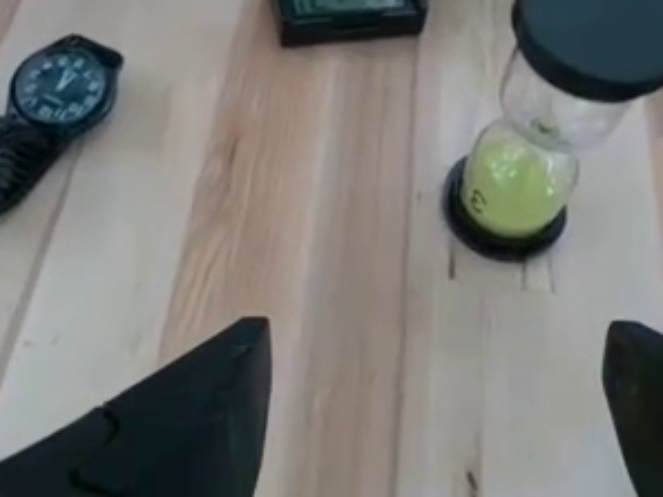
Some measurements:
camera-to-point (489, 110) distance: 0.29 m.
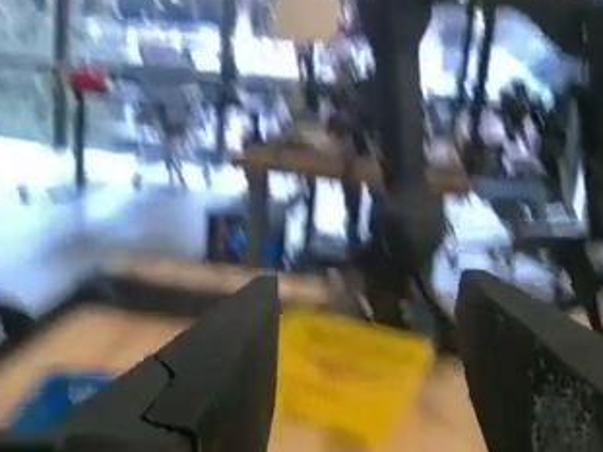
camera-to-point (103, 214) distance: 4.20 m.
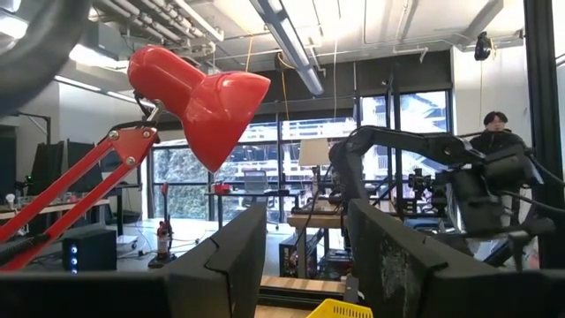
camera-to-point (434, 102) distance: 3.99 m.
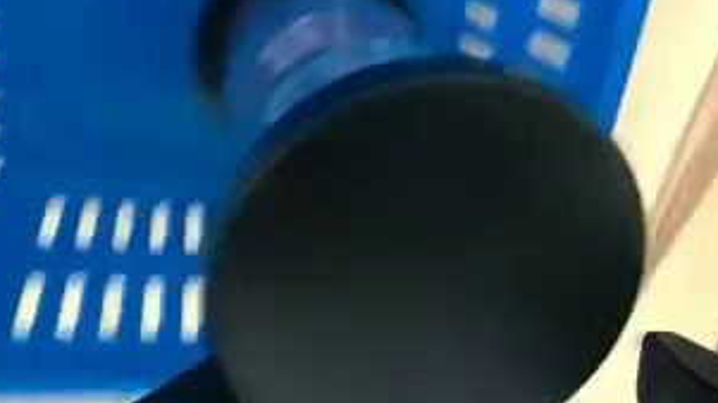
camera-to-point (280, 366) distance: 0.08 m.
